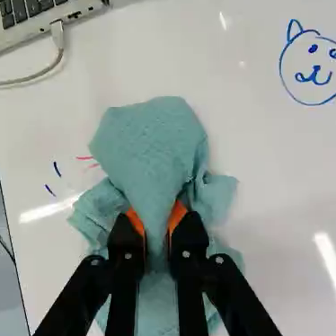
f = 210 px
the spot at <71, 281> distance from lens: 109mm
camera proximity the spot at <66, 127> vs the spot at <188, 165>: the spot at <188, 165>
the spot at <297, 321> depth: 187mm
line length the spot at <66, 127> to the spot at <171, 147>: 131mm
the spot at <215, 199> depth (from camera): 193mm
